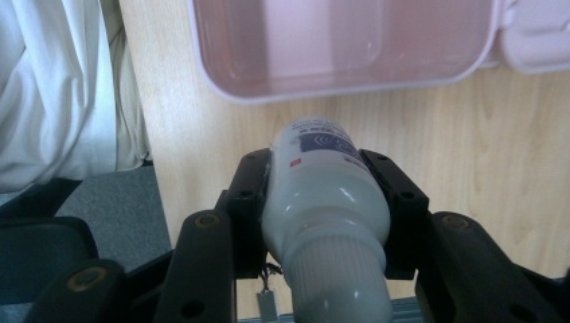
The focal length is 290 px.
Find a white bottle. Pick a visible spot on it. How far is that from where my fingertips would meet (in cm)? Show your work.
Where the fingertips would meet: at (307, 178), depth: about 11.2 cm
White bottle: at (326, 220), depth: about 6.2 cm
Forward = object depth - fingertip depth = 6.2 - 11.2 = -5.0 cm
Right of the fingertips: about 0.0 cm
Down from the fingertips: about 0.6 cm
Straight-line distance = sqrt(forward^2 + right^2 + down^2) = sqrt((-5.0)^2 + 0.0^2 + 0.6^2) = 5.0 cm
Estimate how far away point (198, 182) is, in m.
0.299
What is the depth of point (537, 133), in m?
0.320
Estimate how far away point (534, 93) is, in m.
0.305
